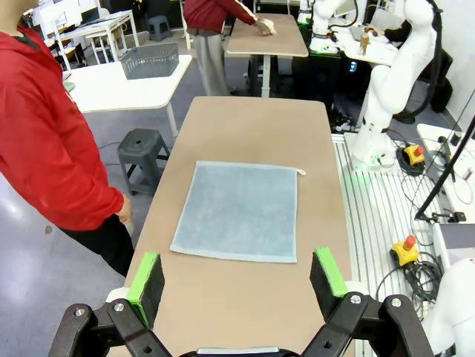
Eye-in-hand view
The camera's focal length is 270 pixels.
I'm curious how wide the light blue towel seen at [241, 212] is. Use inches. 13.2
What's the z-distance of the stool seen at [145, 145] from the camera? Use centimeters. 166.9
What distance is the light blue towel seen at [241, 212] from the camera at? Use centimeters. 78.2
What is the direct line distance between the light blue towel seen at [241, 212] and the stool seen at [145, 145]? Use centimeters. 112.6
